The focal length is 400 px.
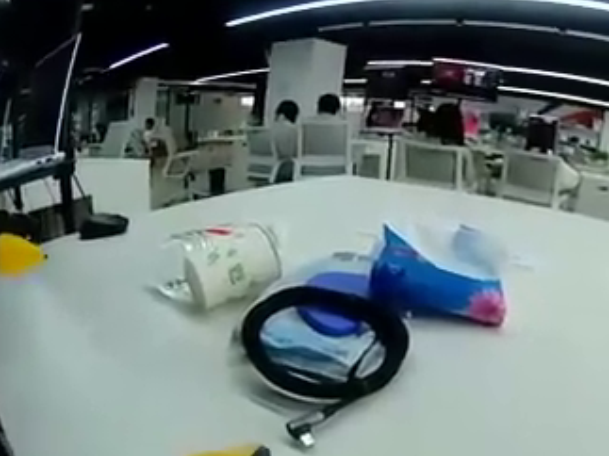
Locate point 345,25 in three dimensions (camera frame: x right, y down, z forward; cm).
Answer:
(34.4, -258.2, 462.6)

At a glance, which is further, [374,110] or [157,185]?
[157,185]

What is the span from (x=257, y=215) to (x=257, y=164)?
9.090 feet

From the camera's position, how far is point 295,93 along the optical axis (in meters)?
4.81

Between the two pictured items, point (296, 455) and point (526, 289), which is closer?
point (296, 455)

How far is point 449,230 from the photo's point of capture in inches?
14.84

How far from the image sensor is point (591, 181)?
6.731ft

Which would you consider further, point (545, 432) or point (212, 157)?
point (212, 157)

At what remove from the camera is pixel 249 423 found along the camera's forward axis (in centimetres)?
23.8

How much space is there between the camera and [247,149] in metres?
3.55

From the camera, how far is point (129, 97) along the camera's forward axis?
5242 mm

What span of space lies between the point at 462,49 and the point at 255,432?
17.700 ft

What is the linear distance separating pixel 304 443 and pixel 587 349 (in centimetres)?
26.3

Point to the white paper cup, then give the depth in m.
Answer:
(221, 266), 0.399 m

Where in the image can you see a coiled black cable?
(325, 343)

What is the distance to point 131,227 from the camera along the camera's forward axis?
0.82 metres

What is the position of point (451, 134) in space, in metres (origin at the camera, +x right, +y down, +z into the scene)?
(0.853, -0.580, 2.238)

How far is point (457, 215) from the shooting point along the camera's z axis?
82.0 centimetres

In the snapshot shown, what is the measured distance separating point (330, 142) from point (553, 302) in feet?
9.38

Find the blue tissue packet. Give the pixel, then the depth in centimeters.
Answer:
[440,274], 35.8 centimeters
